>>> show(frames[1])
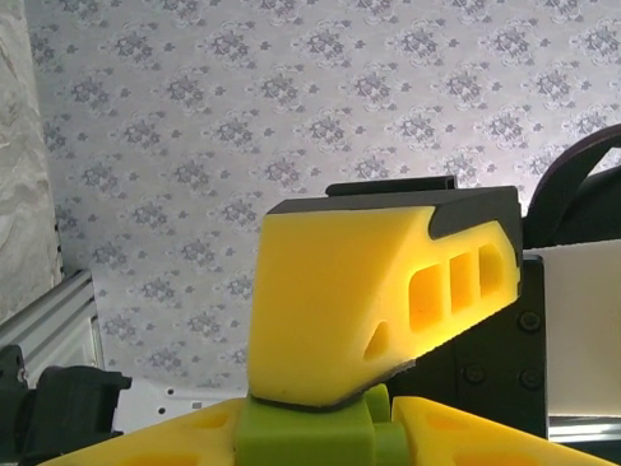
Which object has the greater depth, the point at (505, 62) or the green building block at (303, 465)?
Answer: point at (505, 62)
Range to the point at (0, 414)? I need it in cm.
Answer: 42.5
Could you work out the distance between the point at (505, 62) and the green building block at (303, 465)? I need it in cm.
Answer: 73.7
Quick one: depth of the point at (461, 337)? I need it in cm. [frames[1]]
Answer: 13.9
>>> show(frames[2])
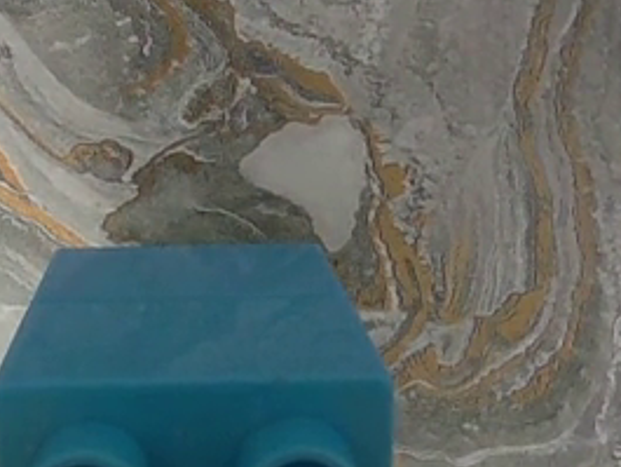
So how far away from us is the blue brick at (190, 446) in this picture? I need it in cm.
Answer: 7.2
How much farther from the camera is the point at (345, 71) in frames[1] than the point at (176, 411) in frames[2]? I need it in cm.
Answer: 62.2
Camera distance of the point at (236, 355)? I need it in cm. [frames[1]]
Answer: 79.4
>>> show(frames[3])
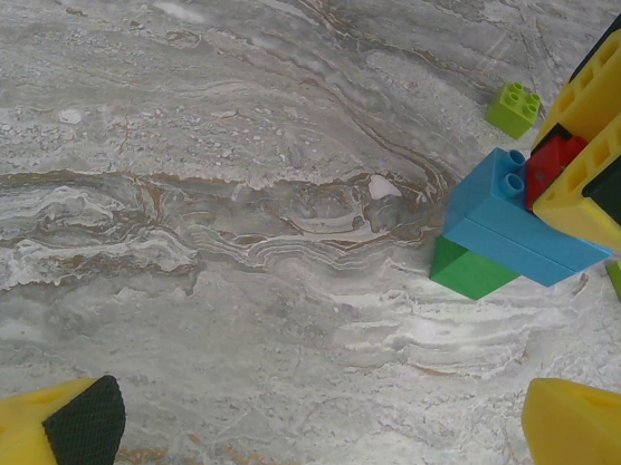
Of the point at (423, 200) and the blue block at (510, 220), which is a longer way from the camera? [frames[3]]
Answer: point at (423, 200)
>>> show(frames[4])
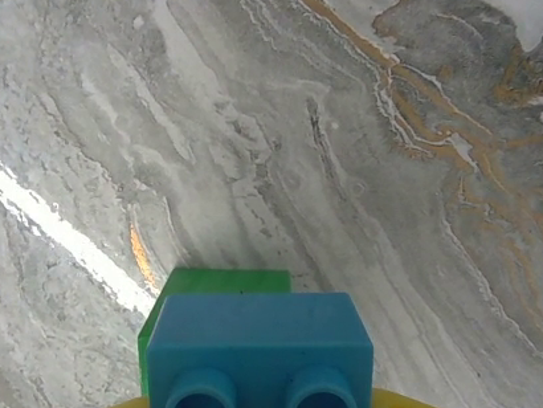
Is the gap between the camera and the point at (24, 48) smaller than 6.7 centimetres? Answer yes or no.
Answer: No
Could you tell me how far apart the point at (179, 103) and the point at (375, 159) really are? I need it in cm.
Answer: 5.1
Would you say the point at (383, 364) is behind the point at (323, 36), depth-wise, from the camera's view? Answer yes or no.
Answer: Yes
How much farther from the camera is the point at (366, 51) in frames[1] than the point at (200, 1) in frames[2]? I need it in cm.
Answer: 54.9
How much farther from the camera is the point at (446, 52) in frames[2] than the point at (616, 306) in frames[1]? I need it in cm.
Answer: 2.2
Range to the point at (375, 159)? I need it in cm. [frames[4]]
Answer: 13.1
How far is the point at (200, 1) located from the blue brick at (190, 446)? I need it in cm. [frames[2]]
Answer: 8.4
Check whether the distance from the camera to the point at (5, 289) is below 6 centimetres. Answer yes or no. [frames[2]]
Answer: No
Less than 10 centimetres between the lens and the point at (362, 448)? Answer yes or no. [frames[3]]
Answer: No
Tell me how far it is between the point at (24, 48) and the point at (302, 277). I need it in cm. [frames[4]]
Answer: 9.1
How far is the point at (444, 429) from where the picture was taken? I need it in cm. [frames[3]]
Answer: 21.0
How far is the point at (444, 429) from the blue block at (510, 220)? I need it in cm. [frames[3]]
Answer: 10.6
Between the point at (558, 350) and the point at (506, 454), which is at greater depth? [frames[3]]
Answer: point at (558, 350)
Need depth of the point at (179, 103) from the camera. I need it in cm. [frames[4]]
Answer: 12.8
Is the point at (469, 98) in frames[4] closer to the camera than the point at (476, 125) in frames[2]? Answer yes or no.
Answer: Yes
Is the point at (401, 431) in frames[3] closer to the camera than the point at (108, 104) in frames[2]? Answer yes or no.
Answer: No
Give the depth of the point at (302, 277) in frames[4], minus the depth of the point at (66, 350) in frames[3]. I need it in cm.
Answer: -3.9
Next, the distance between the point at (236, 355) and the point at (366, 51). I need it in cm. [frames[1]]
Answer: 49.7
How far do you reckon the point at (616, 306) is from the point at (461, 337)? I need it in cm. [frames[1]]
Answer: 4.0
